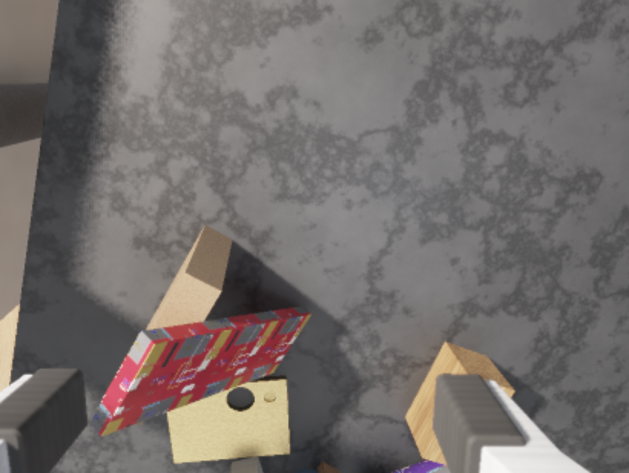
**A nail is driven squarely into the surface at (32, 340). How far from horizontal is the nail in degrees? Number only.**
90

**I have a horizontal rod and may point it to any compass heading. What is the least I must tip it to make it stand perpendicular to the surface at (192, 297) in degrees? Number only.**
90

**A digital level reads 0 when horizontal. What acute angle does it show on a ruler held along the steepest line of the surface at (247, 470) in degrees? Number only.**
90

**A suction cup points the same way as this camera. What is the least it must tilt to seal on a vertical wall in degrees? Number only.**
73

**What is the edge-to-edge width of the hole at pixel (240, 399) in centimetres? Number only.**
3

